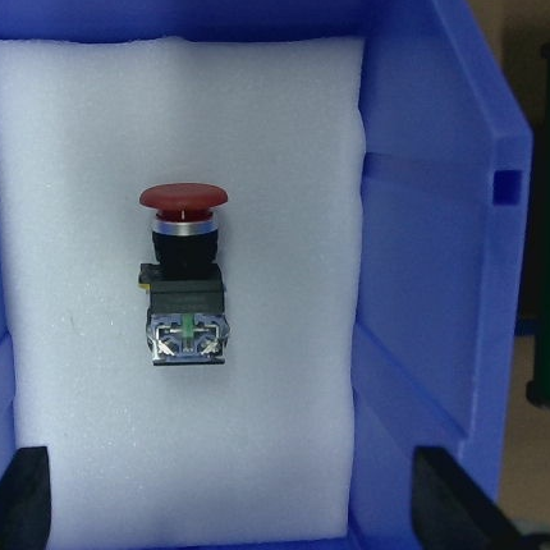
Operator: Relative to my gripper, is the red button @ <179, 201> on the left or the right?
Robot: left
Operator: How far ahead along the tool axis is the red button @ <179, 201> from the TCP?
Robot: 9.1 cm
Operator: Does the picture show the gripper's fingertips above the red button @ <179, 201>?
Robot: no
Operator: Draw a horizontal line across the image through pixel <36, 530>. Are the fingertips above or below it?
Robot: above
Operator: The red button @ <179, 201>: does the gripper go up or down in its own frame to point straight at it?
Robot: up
